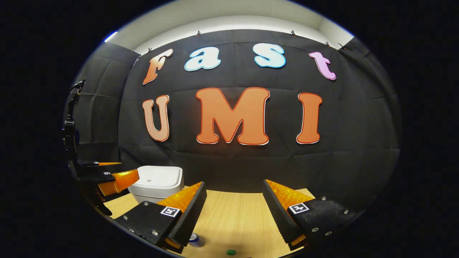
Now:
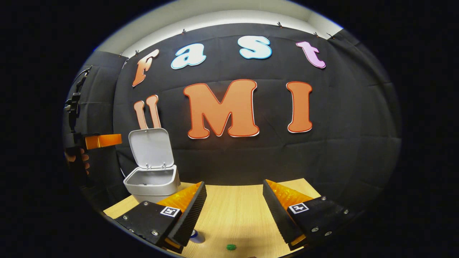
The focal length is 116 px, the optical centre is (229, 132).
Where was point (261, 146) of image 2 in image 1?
[269, 155]
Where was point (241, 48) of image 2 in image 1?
[256, 55]
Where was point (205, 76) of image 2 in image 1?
[218, 81]
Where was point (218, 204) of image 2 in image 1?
[220, 210]
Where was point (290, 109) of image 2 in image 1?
[300, 119]
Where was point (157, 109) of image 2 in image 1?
[166, 109]
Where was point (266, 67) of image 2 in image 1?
[279, 77]
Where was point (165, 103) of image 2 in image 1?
[176, 104]
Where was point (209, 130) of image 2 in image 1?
[219, 136]
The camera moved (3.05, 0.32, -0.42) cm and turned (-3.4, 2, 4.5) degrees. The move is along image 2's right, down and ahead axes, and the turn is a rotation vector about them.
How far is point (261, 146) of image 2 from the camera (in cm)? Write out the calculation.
Same point in image 1: (269, 155)
Lens distortion: small
Corrected for the turn = (269, 155) rotated by (3.4, -2, -4.5) degrees = (266, 145)
Parallax in x = 266 − 261 = 5 px, too small to triangulate
Depth ≈ 63.6 cm
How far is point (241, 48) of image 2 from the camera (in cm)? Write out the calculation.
Same point in image 1: (256, 55)
Lens distortion: too large to triangulate
Depth ≈ 51.6 cm
